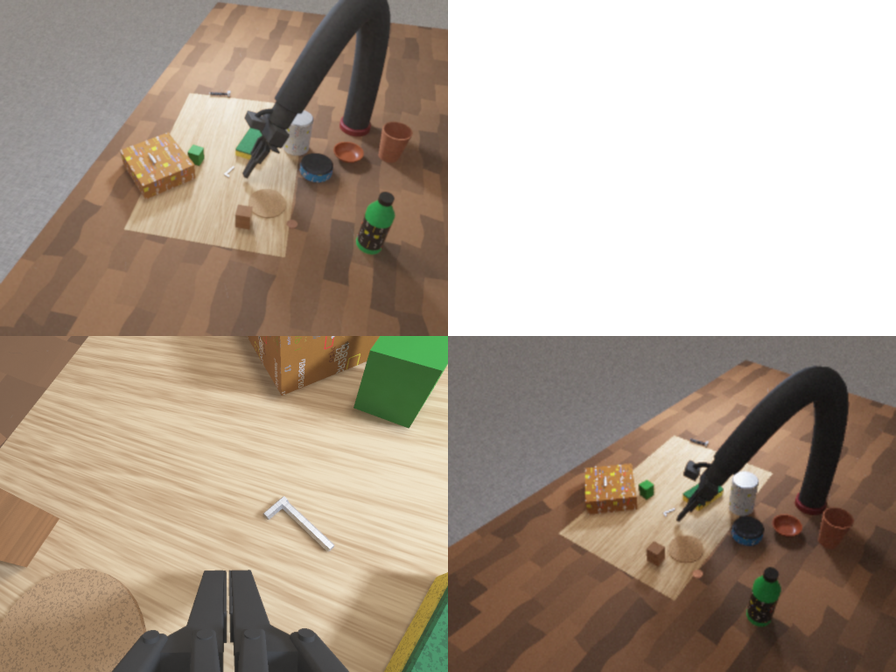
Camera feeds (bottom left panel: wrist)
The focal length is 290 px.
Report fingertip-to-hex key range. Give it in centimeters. 5.1
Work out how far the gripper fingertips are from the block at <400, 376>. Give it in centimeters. 13.6
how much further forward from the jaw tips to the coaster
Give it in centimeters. 1.4
